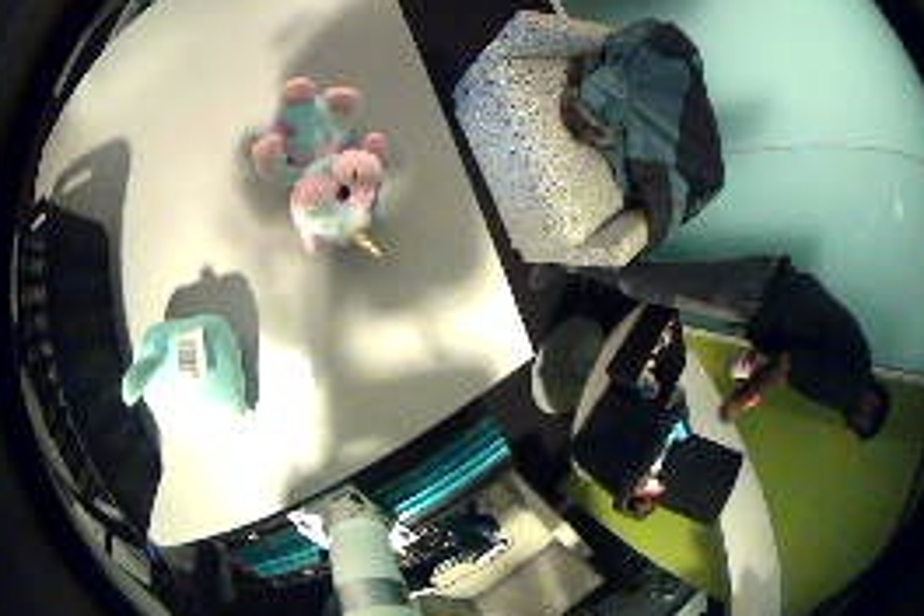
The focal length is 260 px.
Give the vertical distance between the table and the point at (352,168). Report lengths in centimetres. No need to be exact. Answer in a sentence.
It's 8 cm up.
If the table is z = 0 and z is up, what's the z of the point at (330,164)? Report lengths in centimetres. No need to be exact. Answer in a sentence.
It's 6 cm up.
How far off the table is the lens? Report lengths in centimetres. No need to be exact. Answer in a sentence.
The camera is at 28 cm.
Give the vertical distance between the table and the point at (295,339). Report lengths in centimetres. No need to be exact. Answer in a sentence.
Its height is 0 cm.
